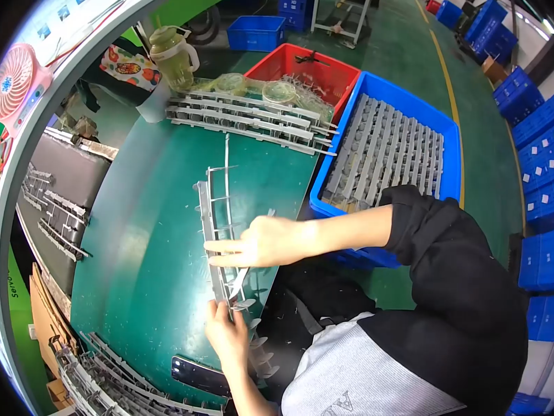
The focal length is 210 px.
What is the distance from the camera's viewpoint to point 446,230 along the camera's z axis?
210mm

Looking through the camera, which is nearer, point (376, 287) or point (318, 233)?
point (318, 233)

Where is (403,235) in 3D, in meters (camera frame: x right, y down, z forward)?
(0.179, 0.039, 0.260)

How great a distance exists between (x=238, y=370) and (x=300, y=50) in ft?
4.756

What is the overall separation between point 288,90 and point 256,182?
0.267 metres

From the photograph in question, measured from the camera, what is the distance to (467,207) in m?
1.167

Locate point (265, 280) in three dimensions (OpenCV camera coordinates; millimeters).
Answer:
(-26, 152, 428)

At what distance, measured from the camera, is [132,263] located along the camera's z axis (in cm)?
43.0

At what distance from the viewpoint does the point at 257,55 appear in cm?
167.5

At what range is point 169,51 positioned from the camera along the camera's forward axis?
403 mm

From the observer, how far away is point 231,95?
49.6 centimetres

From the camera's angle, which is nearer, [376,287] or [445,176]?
[445,176]

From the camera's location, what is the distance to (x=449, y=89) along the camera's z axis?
157.6 centimetres

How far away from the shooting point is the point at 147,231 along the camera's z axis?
0.453 meters

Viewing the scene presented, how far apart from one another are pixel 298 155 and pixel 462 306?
44.9cm

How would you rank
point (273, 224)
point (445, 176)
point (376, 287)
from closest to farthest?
point (273, 224) → point (445, 176) → point (376, 287)

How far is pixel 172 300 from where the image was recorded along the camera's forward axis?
41.2cm

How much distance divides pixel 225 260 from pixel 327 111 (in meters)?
0.468

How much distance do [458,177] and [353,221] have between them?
494 mm

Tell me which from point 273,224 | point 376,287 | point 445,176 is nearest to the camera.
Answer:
point 273,224

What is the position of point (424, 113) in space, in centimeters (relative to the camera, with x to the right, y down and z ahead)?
(53.1, -35.3, 58.2)

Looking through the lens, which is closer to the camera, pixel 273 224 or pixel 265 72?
pixel 273 224

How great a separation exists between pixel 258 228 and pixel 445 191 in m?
0.598
